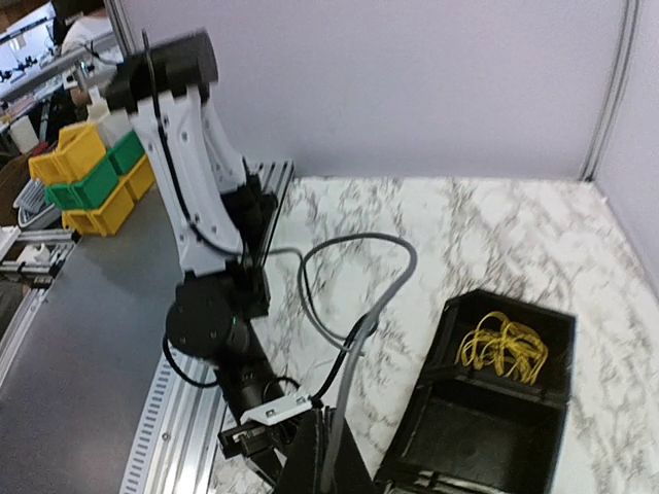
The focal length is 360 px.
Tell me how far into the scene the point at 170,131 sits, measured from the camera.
11.0in

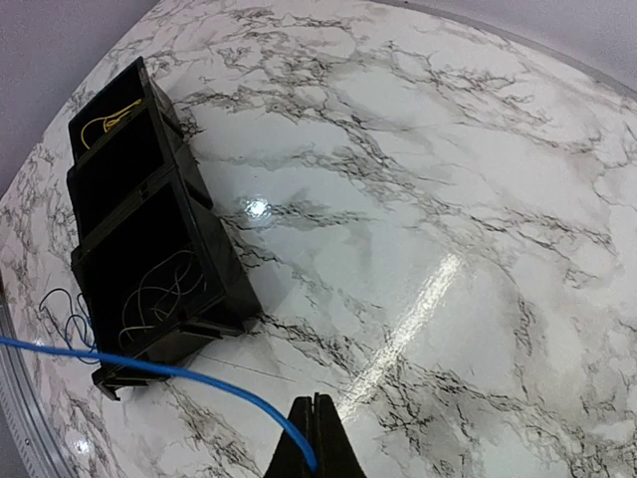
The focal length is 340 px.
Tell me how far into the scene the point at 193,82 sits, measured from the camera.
16.9in

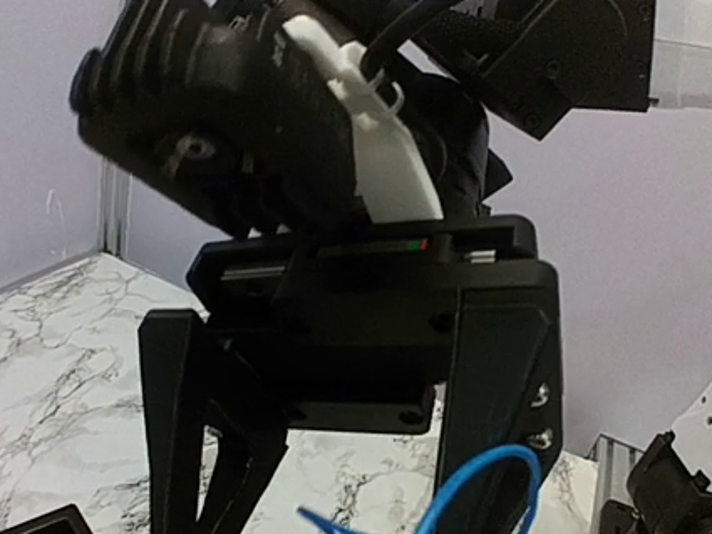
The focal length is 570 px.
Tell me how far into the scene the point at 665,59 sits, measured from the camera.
7.1in

